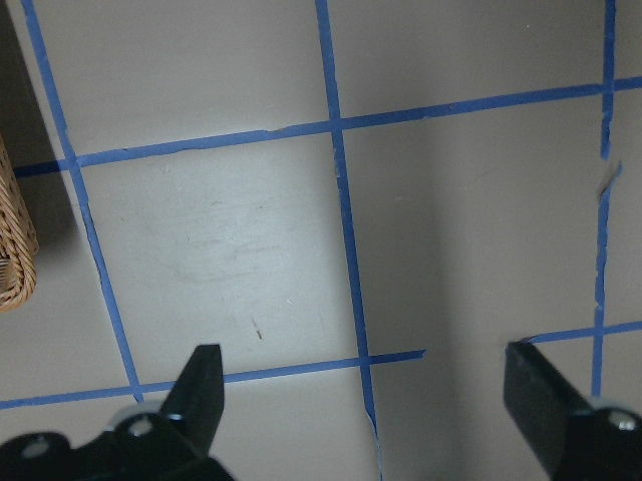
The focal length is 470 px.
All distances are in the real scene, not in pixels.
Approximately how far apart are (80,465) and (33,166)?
16.14 inches

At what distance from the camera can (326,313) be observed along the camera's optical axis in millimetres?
470

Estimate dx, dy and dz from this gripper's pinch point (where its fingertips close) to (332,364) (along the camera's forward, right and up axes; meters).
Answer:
(0.328, -0.008, -0.092)

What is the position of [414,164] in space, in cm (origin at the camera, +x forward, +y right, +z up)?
(42.8, 7.8, 6.8)

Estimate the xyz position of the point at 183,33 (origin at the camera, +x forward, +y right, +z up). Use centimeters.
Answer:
(39.3, -12.3, 17.3)

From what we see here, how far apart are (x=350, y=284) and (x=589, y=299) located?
240 millimetres

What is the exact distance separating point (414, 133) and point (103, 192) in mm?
289

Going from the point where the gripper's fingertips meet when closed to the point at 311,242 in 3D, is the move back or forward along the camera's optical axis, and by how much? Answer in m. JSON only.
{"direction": "forward", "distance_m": 0.289}

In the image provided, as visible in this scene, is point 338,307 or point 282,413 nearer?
point 338,307

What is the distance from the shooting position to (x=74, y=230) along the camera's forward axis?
1.449ft

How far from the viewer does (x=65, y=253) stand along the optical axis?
1.468ft

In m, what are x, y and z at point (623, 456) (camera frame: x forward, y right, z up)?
(0.087, 0.055, -0.041)

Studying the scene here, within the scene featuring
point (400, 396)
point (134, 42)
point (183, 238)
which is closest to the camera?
point (134, 42)

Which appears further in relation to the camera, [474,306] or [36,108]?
[474,306]

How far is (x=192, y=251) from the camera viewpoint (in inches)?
17.69

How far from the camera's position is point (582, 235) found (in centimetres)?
44.9

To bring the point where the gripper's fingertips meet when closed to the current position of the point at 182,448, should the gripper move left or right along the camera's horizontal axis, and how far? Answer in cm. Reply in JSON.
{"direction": "left", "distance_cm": 4.0}

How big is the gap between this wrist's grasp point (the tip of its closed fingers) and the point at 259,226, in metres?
0.299

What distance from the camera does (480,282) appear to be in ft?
1.515

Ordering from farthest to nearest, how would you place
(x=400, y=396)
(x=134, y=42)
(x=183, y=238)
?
1. (x=400, y=396)
2. (x=183, y=238)
3. (x=134, y=42)

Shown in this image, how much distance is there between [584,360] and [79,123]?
0.542m

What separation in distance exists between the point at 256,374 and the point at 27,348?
0.234 meters

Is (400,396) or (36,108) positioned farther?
(400,396)

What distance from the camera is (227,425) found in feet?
1.664

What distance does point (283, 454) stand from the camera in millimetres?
519

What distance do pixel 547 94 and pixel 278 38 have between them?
0.781 feet

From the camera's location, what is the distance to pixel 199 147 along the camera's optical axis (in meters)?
0.421
